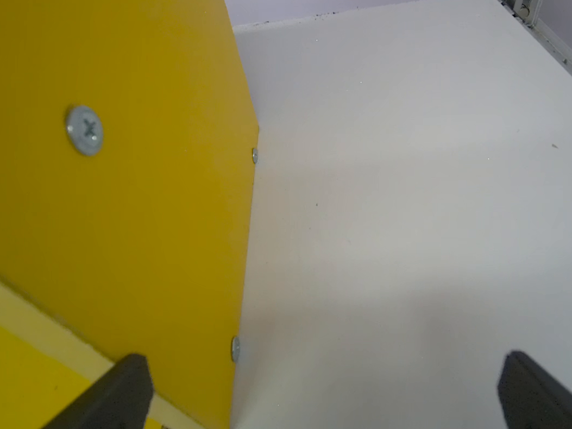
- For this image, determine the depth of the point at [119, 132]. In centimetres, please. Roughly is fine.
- Roughly 11cm.
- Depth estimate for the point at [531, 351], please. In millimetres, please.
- 173mm from the camera.
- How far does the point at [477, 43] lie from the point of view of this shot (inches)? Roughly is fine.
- I'd estimate 13in.
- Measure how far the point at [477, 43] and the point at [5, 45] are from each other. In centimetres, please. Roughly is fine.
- I get 37cm.
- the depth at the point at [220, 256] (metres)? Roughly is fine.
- Around 0.18m.
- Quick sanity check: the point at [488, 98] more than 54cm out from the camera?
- No
